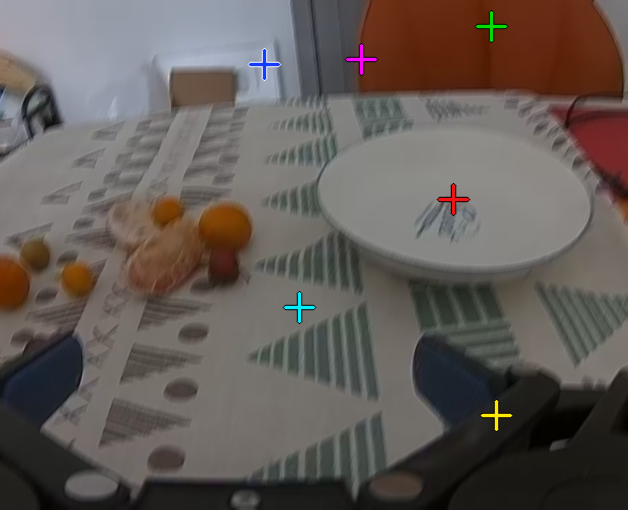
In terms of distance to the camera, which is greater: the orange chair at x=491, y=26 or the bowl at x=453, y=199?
The orange chair

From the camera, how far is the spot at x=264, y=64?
Around 1723 mm

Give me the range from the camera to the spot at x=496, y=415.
Around 77 mm

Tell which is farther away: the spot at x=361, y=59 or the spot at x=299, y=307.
The spot at x=361, y=59

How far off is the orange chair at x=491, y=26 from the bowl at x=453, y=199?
Around 558 mm

